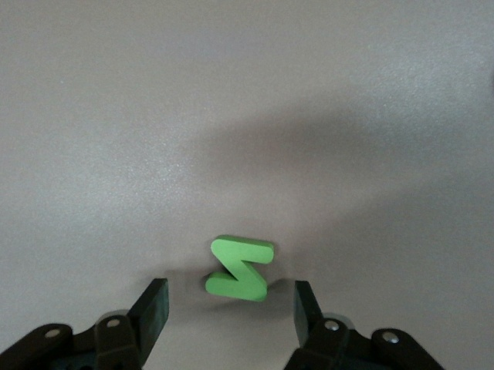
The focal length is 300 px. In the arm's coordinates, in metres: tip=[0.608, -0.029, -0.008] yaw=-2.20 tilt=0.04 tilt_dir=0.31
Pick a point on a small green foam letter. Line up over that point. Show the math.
Small green foam letter: pixel (245, 284)
Going straight down, the gripper lands at: (230, 301)
Offset right in the image ~ 0.009 m
Offset up in the image ~ 0.014 m
Image right, in the arm's axes = (cos(yaw), sin(yaw)) = (cos(-2.20), sin(-2.20)) = (-0.589, -0.808)
Image up, in the arm's axes = (-sin(yaw), cos(yaw)) = (0.808, -0.589)
Move = offset right * image right + offset up * image up = 0.009 * (-0.589, -0.808) + 0.014 * (0.808, -0.589) = (0.006, -0.016) m
New position = tip + move = (0.608, -0.029) + (0.006, -0.016) = (0.614, -0.045) m
Distance to move = sqrt(0.006**2 + (-0.016)**2) = 0.017 m
Lined up already (within 0.02 m)? 0.017 < 0.02, so yes
